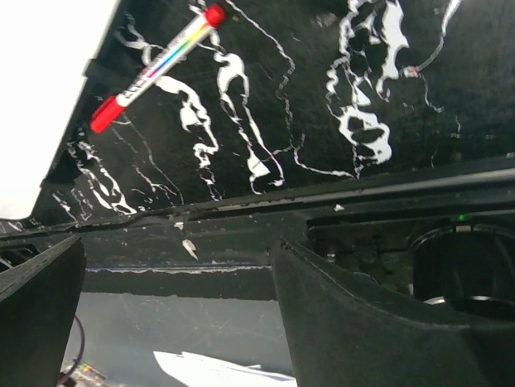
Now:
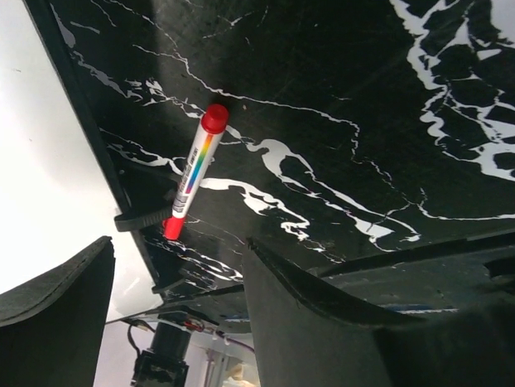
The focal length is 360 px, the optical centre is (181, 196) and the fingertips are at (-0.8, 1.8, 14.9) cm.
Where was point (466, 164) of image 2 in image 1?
[334, 120]
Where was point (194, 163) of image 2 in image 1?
[175, 47]
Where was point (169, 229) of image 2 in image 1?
[100, 118]
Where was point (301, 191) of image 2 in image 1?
[229, 112]
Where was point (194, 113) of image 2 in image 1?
[196, 7]
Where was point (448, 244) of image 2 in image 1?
[295, 196]
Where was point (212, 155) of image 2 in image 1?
[187, 53]
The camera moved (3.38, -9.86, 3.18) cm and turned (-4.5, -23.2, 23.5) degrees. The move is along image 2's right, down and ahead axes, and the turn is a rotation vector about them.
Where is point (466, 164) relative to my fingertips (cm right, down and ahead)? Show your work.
Match in image 1: (334, 120)
Lens distortion: small
With the camera's turn undone = (334, 120) rotated by (4.5, 23.2, -23.5) degrees = (488, -47)
Parallax in y = -47 - 164 = -211 px
Pixels from centre = -47 - 196 = -243 px
Depth = (focal length · move down - pixels from centre · move ahead) / parallax = (360 · (-9.86) - (-243) · 3.18) / (-211) = (-3549.6 - (-772.74)) / (-211) = -2776.86 / (-211) = 13.2 cm
Right of the camera ≈ 10.6 cm
Down from the camera ≈ -1.2 cm
From the fingertips = (right, down, depth) - fingertips = (10.6, -1.2, 13.2) - (-0.8, 1.8, 14.9) = (11.4, -3.0, -1.7) cm
Would closing now pinch that exact spot? no
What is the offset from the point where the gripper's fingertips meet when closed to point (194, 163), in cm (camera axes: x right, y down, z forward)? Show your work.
Match in image 1: (175, 47)
Lens distortion: small
With the camera's turn undone = (175, 47) rotated by (4.5, 23.2, -23.5) degrees = (253, -9)
Parallax in y = -9 - 163 = -172 px
Pixels from centre = -9 - 196 = -205 px
Depth = (focal length · move down - pixels from centre · move ahead) / parallax = (360 · (-9.86) - (-205) · 3.18) / (-172) = (-3549.6 - (-651.9)) / (-172) = -2897.7 / (-172) = 16.8 cm
Right of the camera = (x - centre x) · depth / focal length = (194 - 181) · 16.8 / 360 = 0.6 cm
Down from the camera = (y - centre y) · depth / focal length = (163 - 196) · 16.8 / 360 = -1.5 cm
From the fingertips = (right, down, depth) - fingertips = (0.6, -1.5, 16.8) - (-0.8, 1.8, 14.9) = (1.4, -3.3, 1.9) cm
Would closing now pinch that exact spot? no
